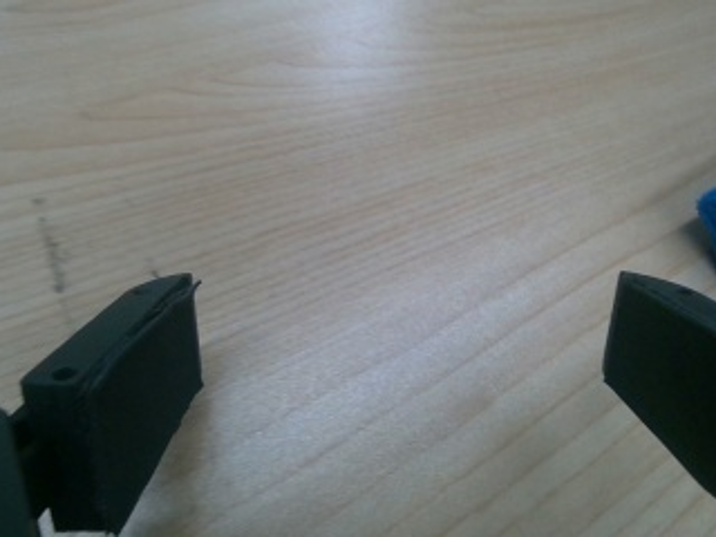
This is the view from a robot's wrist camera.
1. If you stretched a string from the spot at pixel 484,50 straight to the spot at pixel 694,83, how long would it be? Measure in inches. Number only.
3.3
2. The spot at pixel 148,406 — depth? Measure in inches. Number only.
2.8
3. The spot at pixel 603,294 and the spot at pixel 484,50: which of them is farther from the lens?
spot at pixel 484,50
